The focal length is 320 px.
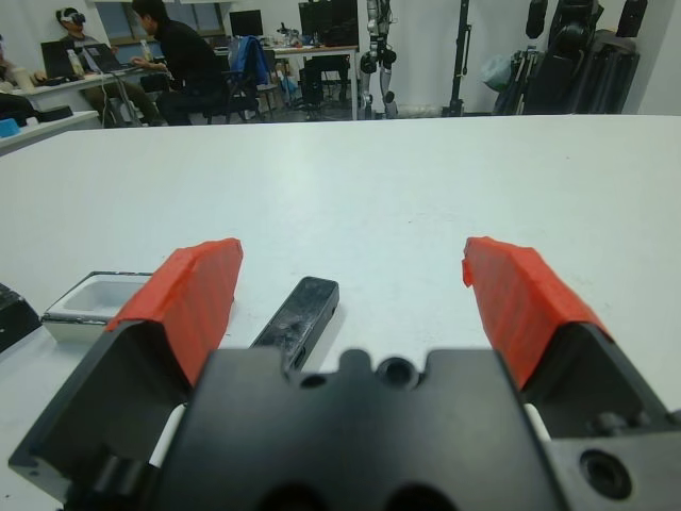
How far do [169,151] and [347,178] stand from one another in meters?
0.327

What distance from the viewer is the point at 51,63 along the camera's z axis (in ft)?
5.652

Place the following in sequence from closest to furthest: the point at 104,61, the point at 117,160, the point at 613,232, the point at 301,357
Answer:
the point at 301,357 < the point at 613,232 < the point at 117,160 < the point at 104,61

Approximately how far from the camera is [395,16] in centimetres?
246.8

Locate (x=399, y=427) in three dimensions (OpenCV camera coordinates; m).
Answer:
(0.007, 0.023, 0.048)

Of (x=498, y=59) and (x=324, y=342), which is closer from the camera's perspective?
(x=324, y=342)

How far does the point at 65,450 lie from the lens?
51 mm

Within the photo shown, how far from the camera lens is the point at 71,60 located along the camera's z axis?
5.773 feet

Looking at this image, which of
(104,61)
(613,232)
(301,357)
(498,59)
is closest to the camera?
(301,357)

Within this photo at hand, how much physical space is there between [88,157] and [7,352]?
46.6 centimetres

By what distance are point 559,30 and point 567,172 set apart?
4.597 ft

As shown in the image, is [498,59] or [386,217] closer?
[386,217]

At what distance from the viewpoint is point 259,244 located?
28.9cm

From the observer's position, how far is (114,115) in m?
2.178

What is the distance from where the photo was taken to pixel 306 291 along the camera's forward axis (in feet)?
0.688

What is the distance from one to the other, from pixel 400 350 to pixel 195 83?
254.3cm

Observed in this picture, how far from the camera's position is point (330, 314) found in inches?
8.24

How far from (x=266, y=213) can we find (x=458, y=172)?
0.246 meters

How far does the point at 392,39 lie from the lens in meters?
2.562

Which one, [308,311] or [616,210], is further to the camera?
[616,210]

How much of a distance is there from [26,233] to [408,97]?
297.7 cm

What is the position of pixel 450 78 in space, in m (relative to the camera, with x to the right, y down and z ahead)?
(0.812, -1.609, 2.581)

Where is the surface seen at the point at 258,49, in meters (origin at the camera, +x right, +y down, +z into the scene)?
(-0.682, -1.660, 2.318)
